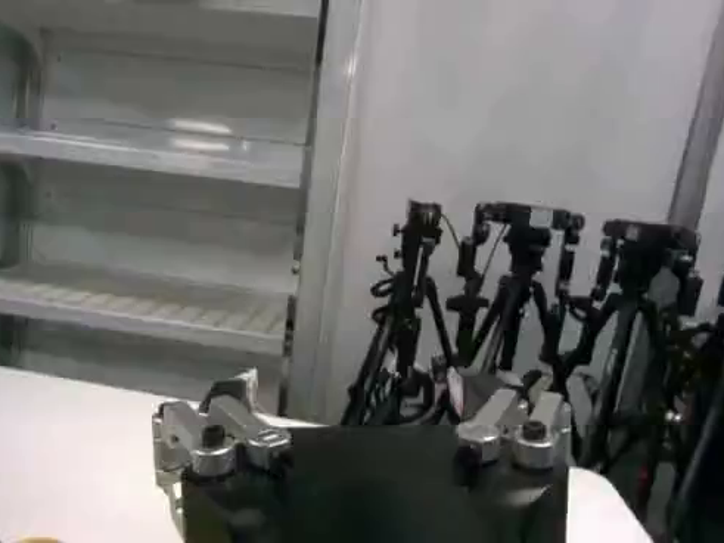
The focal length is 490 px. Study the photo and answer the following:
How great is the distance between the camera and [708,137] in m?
1.459

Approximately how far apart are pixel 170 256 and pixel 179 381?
37.0cm

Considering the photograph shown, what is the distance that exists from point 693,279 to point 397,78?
945mm

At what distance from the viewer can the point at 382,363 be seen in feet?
3.705

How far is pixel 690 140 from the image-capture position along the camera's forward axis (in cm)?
146.6

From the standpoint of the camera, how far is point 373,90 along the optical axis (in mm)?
1475

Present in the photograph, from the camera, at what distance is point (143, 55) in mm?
1353

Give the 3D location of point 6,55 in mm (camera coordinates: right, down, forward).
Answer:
(-970, -588, 1297)

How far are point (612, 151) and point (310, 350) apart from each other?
108.4 centimetres

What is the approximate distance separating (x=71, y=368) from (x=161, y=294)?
459 millimetres

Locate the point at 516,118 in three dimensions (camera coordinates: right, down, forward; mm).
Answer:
(464, -457, 1488)

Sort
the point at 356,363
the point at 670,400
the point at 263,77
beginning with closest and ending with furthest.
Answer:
the point at 670,400 < the point at 263,77 < the point at 356,363

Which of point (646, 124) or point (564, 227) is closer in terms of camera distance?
point (564, 227)

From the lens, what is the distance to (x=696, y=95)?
145.6cm

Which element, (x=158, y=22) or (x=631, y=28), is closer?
(x=158, y=22)

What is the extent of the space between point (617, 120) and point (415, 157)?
1.993ft

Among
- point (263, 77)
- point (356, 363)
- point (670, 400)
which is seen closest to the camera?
point (670, 400)

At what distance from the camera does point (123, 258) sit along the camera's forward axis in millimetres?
1415

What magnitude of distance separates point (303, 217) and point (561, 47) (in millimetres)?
1040

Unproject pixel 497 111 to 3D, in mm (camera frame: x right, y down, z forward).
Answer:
(406, -479, 1486)

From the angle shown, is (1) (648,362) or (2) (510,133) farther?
(2) (510,133)

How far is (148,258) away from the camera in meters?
1.410

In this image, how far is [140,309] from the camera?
3.655 ft
